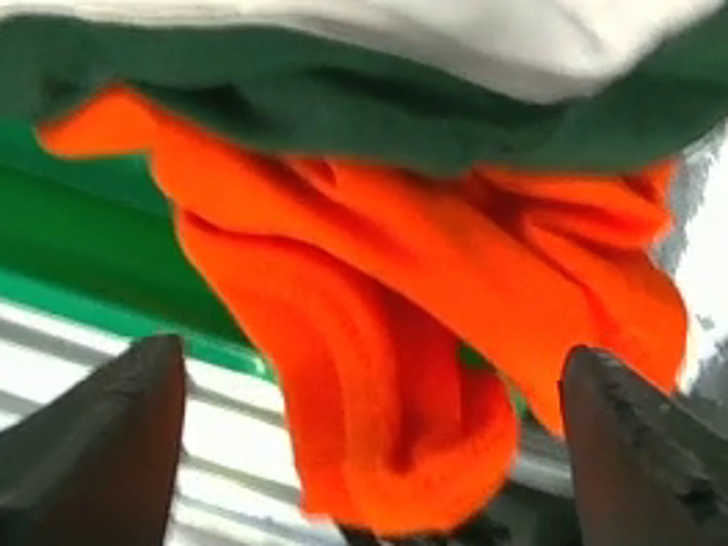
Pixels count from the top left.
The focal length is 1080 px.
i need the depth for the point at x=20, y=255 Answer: The depth is 12in.
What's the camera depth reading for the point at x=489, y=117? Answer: Around 8in.
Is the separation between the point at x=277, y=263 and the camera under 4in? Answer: no
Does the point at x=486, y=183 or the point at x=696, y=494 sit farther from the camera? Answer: The point at x=486, y=183, it's more distant.
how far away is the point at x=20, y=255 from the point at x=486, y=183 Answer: Roughly 6in.
